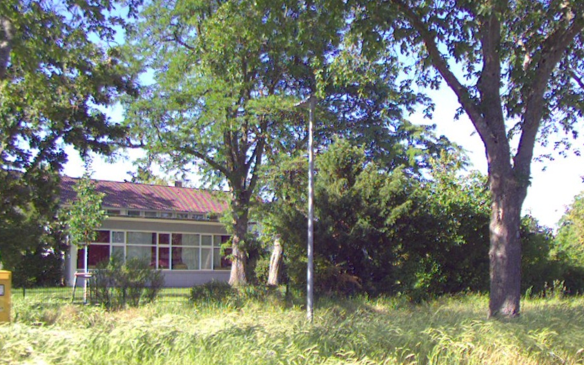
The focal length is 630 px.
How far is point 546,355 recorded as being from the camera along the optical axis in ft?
26.9

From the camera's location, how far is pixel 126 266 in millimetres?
16601

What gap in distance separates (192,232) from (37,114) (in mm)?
29937

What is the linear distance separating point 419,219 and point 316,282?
4.37 meters

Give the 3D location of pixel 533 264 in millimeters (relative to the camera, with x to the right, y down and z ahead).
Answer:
(9426, 3103, 25084)

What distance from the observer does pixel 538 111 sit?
1239 cm

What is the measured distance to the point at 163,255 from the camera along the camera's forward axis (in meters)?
41.1

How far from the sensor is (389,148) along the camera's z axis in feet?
112

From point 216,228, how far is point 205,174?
18.4 ft

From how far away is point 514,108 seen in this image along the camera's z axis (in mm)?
11728

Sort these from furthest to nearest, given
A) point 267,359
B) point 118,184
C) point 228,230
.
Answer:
1. point 118,184
2. point 228,230
3. point 267,359

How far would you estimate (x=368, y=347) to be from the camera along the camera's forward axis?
737 cm

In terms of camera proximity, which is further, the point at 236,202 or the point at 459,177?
the point at 236,202

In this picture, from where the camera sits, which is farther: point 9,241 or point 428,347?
point 9,241

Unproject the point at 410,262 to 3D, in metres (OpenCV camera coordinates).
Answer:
(4.04, 2.65, 21.77)

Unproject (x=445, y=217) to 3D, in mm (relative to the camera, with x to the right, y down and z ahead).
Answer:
(5434, 1231, 22745)

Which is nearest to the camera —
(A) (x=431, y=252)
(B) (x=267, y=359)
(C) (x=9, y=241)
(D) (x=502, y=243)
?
(B) (x=267, y=359)

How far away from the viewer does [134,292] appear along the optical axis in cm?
1676

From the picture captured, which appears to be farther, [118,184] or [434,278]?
[118,184]

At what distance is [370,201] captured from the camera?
21.0 meters

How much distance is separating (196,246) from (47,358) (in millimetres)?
36149

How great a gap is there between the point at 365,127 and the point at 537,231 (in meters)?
14.2

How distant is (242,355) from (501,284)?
603 cm
